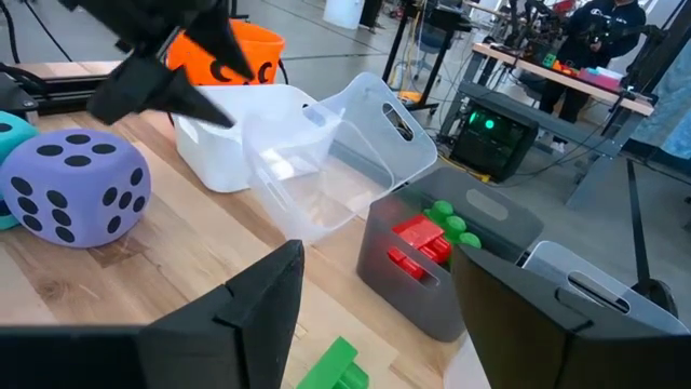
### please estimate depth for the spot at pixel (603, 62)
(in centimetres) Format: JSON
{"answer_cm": 278.1}

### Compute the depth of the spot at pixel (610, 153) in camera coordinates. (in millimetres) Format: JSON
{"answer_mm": 2511}

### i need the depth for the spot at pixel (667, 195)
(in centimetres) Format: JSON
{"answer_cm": 362.9}

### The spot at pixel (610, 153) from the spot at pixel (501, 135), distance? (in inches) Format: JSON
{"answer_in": 29.7}

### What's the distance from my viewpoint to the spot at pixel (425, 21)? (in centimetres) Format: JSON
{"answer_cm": 296.1}

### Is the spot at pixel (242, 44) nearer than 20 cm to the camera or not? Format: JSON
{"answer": false}

